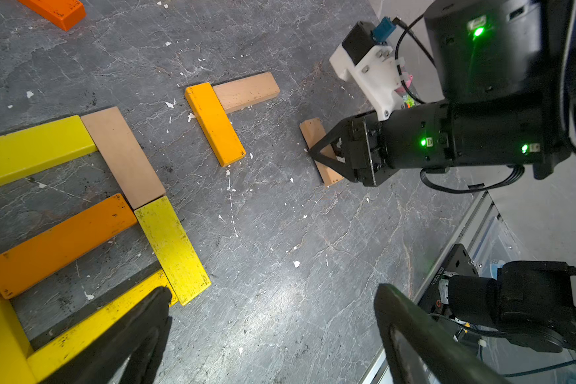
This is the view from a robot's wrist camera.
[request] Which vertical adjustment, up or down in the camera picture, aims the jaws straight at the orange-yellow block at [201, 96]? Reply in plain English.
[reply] Up.
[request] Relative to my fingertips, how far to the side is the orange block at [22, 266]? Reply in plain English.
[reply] Approximately 176 mm to the left.
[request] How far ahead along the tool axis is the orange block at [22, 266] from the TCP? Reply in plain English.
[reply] 50 mm in the pointing direction.
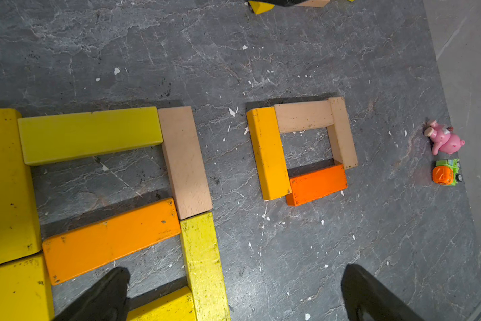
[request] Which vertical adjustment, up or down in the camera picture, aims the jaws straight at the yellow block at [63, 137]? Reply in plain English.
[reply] Up.
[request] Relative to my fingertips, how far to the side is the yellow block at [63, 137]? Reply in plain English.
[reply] Approximately 121 mm to the left.
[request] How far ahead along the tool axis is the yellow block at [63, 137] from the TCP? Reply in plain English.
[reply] 84 mm in the pointing direction.
